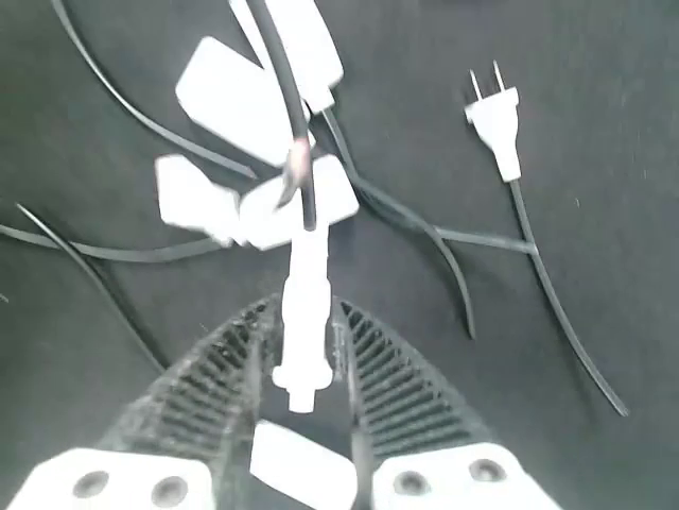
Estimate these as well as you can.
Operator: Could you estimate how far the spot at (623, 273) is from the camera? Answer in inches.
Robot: 10.2 in
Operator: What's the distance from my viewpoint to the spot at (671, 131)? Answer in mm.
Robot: 266 mm
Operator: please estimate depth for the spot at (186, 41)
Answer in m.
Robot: 0.223 m
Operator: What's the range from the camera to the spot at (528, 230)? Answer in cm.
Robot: 25.0 cm
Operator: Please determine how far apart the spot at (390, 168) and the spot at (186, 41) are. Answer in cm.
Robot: 11.2 cm
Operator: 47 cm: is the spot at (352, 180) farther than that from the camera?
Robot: no
